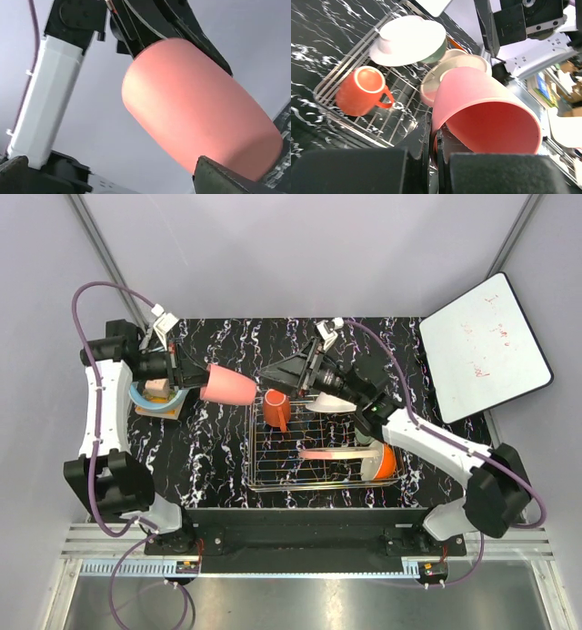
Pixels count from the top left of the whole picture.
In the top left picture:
left/right distance from the fingertips to the cup at (x=198, y=108)
(in cm) Answer: Right: 5.6 centimetres
How far in front of the end effector tip, along its axis, is the cup at (x=198, y=108)? (in cm) Answer: 4.3 centimetres
